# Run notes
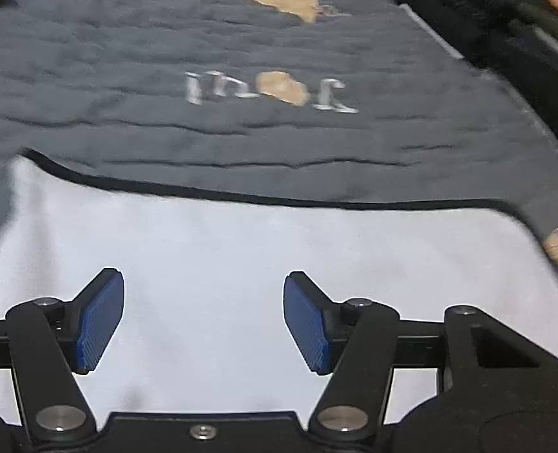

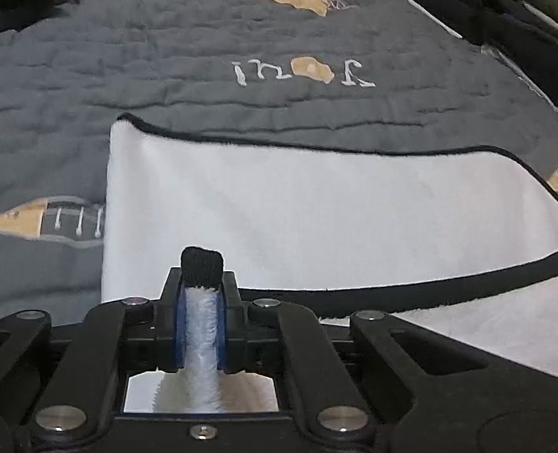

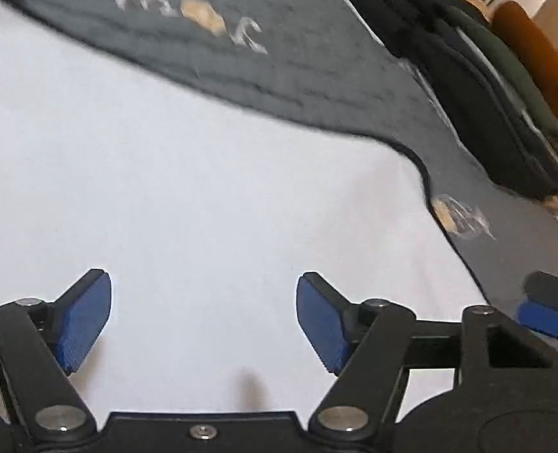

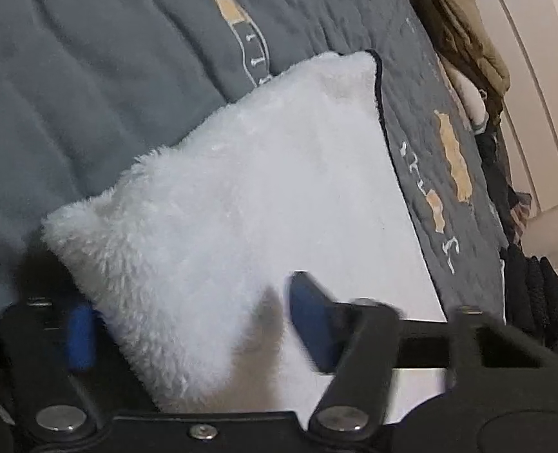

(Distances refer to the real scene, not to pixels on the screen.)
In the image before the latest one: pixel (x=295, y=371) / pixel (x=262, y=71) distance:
0.360 m
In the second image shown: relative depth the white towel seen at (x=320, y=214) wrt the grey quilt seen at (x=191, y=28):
-0.260 m
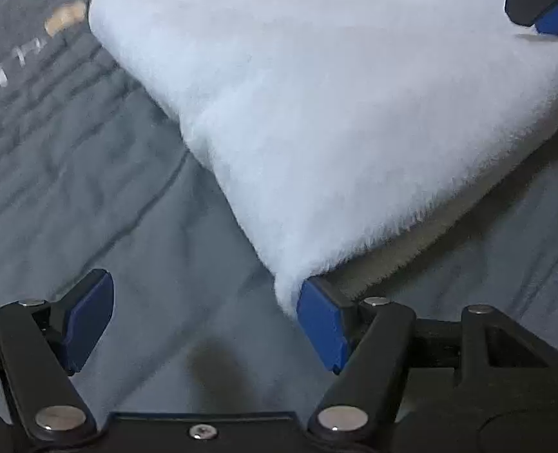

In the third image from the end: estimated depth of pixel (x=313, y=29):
0.702 m
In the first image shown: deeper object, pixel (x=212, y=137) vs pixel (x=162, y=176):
pixel (x=212, y=137)
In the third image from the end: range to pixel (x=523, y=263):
0.575 m
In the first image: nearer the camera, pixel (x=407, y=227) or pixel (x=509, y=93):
pixel (x=407, y=227)
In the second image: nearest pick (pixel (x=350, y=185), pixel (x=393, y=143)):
pixel (x=350, y=185)
